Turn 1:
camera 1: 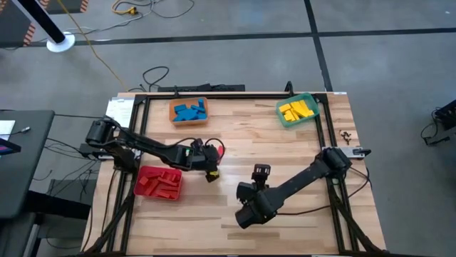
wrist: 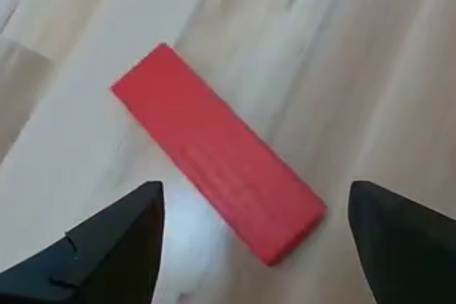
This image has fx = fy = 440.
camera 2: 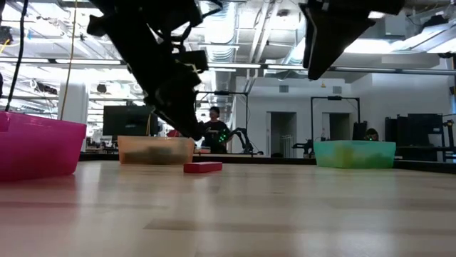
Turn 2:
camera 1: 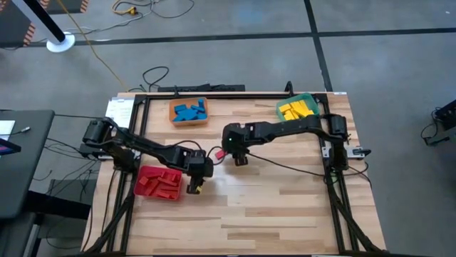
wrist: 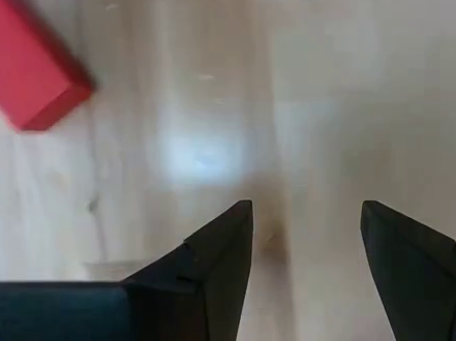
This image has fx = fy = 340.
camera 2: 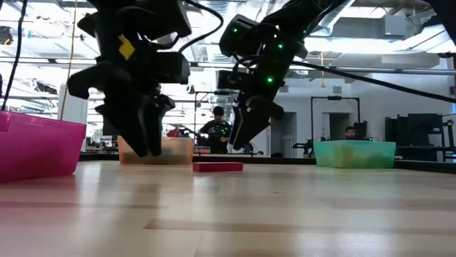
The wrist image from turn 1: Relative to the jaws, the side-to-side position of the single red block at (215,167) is 1.1 centimeters to the left.
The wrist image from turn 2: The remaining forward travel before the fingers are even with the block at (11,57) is 3.1 centimeters.
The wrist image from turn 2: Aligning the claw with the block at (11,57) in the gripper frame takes 10.9 centimeters to the left and 4.9 centimeters up.
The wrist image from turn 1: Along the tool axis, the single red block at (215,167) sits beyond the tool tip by 4.7 centimeters.
